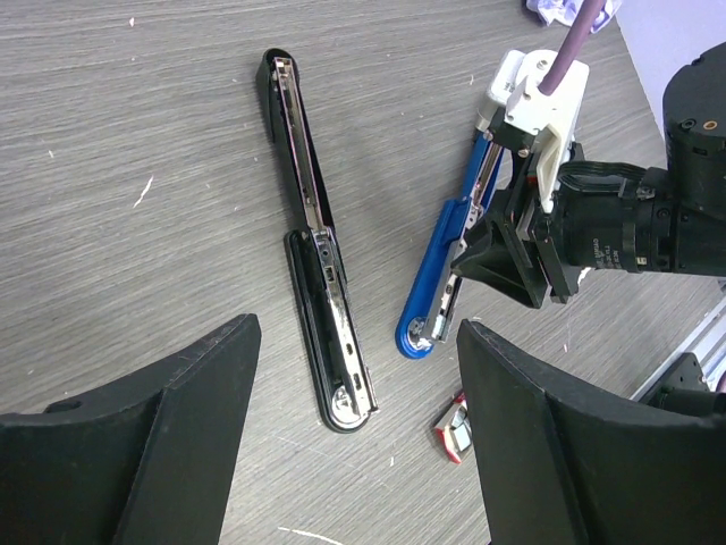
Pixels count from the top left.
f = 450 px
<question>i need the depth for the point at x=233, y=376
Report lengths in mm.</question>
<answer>Roughly 118 mm from the viewpoint.</answer>
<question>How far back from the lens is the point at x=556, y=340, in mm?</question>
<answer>Close to 464 mm.</answer>
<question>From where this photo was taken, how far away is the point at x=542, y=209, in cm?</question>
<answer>The depth is 25.3 cm.</answer>
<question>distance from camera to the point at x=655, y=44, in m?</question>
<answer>Estimated at 0.623 m.</answer>
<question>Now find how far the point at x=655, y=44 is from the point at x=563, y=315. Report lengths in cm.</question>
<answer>Roughly 44.4 cm in a straight line.</answer>
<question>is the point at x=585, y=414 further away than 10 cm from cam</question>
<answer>nope</answer>
